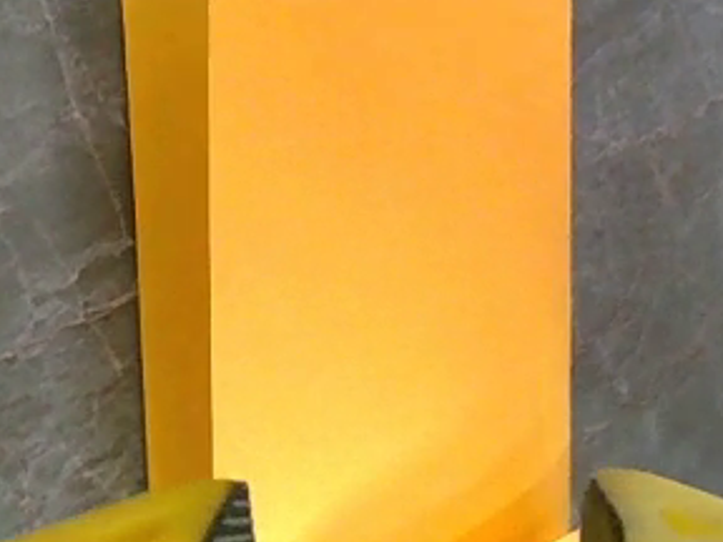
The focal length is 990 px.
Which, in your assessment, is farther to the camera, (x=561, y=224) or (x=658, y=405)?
(x=658, y=405)

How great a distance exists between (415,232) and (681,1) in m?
0.121

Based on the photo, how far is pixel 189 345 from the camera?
0.436ft

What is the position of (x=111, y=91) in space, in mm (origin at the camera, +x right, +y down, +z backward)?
(-33, -24, -129)

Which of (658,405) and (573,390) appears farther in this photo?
(658,405)

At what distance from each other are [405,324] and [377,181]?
23 mm

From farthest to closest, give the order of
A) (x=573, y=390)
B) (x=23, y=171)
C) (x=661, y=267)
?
(x=661, y=267) > (x=573, y=390) > (x=23, y=171)

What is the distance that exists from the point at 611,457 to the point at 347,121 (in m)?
0.118

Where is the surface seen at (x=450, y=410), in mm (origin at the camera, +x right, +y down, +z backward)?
(14, 22, -160)

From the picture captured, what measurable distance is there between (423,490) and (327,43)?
0.227ft

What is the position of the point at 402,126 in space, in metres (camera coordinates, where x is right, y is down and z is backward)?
(0.006, -0.022, -0.146)

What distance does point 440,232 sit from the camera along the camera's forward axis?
0.155 metres

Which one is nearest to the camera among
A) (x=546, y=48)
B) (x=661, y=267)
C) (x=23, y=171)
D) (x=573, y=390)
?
(x=23, y=171)

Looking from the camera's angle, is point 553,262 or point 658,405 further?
point 658,405

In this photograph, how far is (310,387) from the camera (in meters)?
0.137

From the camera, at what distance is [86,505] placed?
0.434 feet

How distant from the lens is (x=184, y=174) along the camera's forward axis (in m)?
0.132

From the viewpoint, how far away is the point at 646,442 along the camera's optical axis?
0.231 metres

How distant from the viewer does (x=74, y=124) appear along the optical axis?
4.95 inches

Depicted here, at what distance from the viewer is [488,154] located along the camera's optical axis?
0.534ft

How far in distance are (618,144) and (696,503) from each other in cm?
14.1

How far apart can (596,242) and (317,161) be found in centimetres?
9.5

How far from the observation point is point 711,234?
0.247 metres
